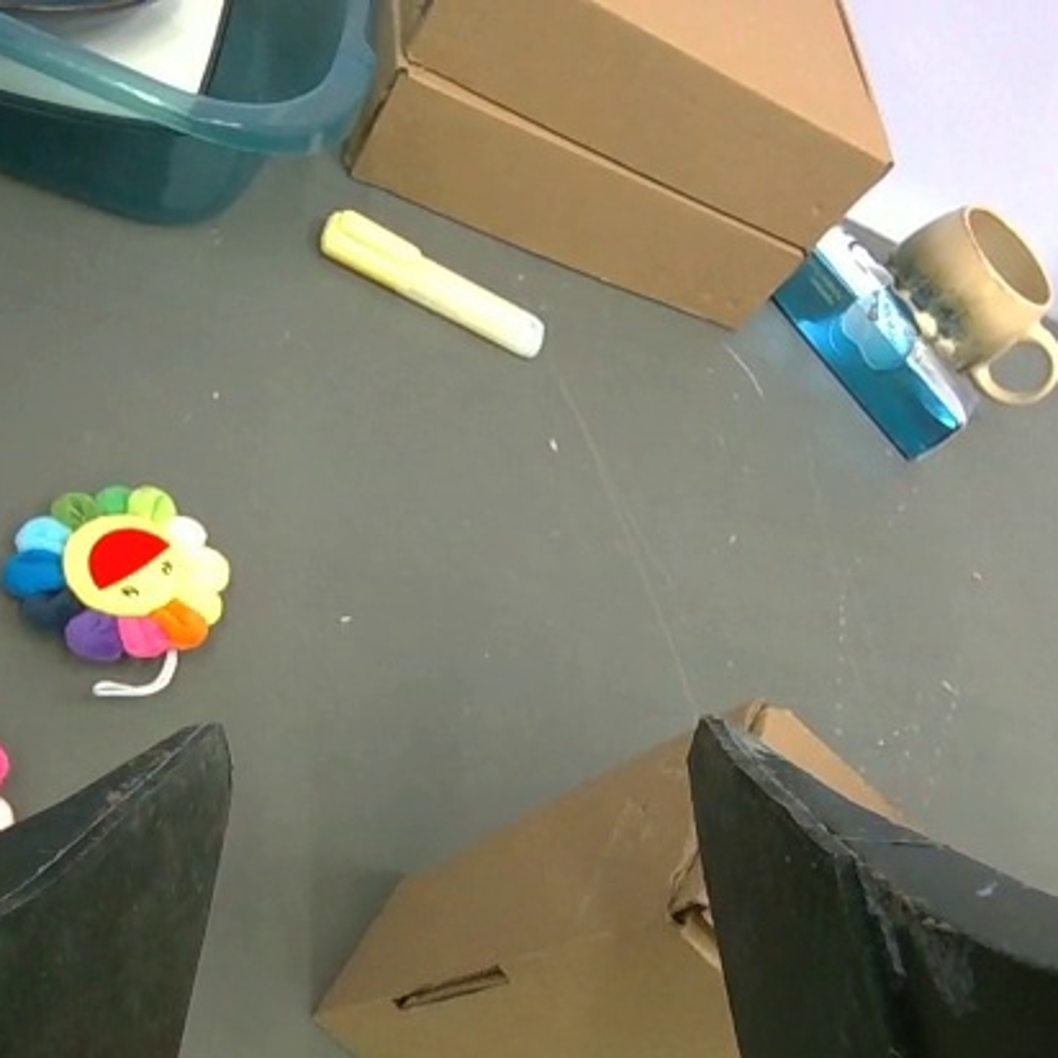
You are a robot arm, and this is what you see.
In the image, the thicker cardboard box at (735, 101) is, relative to the cream mug at (969, 276), on the left.
The cream mug at (969, 276) is the target; the vertical direction the thicker cardboard box at (735, 101) needs to travel in the image is down.
